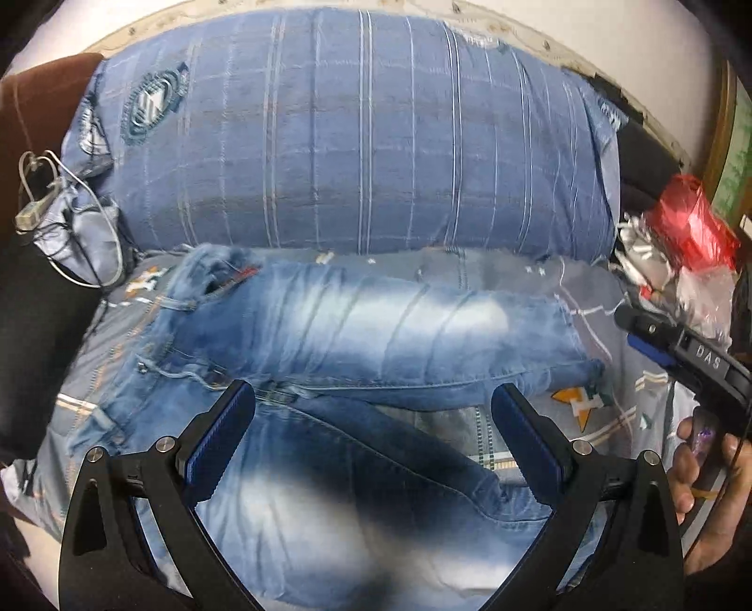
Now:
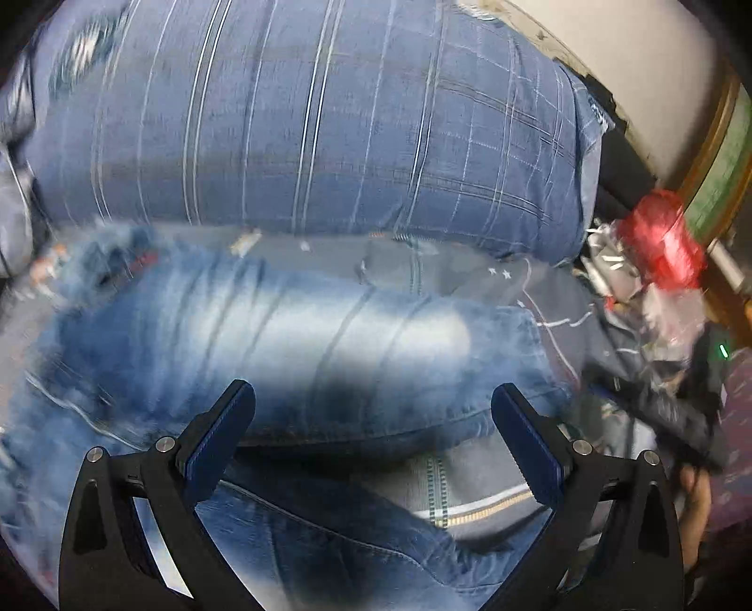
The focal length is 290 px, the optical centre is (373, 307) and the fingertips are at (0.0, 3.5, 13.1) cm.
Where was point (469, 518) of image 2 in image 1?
[513, 464]
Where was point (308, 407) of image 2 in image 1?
[382, 369]
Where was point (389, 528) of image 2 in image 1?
[445, 465]
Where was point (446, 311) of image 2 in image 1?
[488, 301]
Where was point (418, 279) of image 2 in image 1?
[465, 278]
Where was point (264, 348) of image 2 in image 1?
[349, 328]
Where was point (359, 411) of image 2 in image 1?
[421, 370]
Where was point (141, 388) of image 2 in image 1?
[248, 362]
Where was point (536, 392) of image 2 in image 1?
[569, 363]
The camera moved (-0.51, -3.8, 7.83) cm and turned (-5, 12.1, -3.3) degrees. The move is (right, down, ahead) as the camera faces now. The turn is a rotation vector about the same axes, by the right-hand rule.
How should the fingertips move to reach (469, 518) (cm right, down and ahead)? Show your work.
In image 1: (513, 464)
Lens distortion: too large to triangulate
Estimated depth: about 18.4 cm
Right of the camera: about 8.0 cm
Down from the camera: about 17.6 cm
Offset = (right, down, depth) - fingertips = (8.0, 17.6, 18.4) - (0.0, 3.5, 13.1) = (8.0, 14.1, 5.3) cm
Would the fingertips close on that exact spot? no
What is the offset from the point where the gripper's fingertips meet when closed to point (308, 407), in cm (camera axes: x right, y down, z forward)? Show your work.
In image 1: (382, 369)
Lens distortion: too large to triangulate
Estimated depth: about 19.1 cm
Right of the camera: about -4.6 cm
Down from the camera: about 7.0 cm
Offset = (right, down, depth) - fingertips = (-4.6, 7.0, 19.1) - (0.0, 3.5, 13.1) = (-4.6, 3.5, 6.0) cm
Would the fingertips close on that exact spot? no
